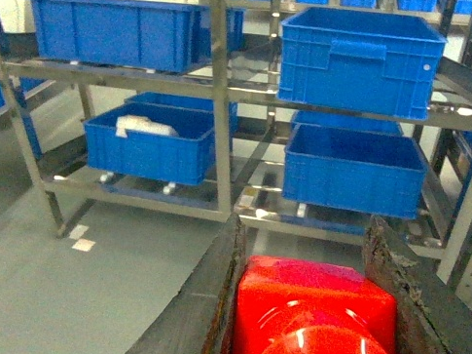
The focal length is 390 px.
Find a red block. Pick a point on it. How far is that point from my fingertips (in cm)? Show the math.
Where the fingertips would meet: at (300, 228), depth ≈ 10.1 cm
Red block: at (309, 311), depth ≈ 7.3 cm
Forward = object depth - fingertip depth = 7.3 - 10.1 = -2.8 cm
Right of the fingertips ≈ -0.1 cm
Down from the fingertips ≈ 0.9 cm
Distance = √(forward² + right² + down²) = √((-2.8)² + (-0.1)² + 0.9²) = 2.9 cm
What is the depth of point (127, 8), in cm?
100.6
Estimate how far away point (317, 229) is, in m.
1.160
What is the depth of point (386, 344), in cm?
7.8
